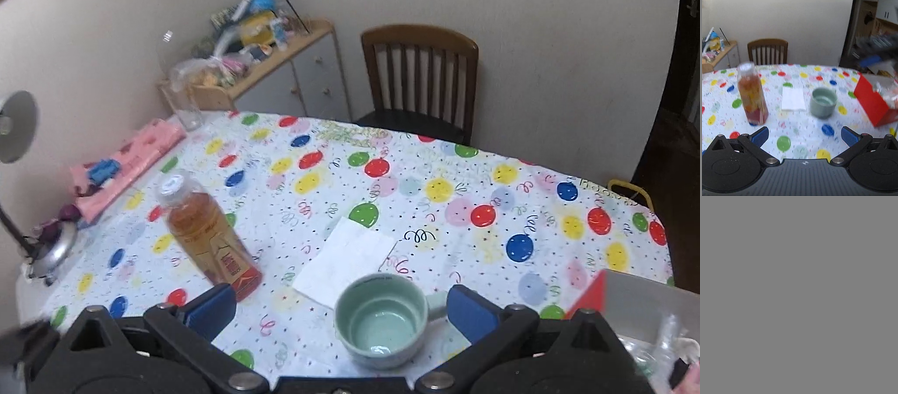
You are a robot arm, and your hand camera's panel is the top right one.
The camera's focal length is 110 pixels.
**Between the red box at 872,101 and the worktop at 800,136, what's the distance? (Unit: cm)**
28 centimetres

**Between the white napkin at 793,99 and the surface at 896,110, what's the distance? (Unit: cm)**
37 centimetres

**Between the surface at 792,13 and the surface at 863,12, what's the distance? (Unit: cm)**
239 centimetres

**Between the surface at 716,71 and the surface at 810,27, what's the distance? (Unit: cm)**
98 centimetres

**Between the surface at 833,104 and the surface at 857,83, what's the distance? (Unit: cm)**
21 centimetres

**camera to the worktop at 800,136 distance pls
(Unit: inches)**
12 inches

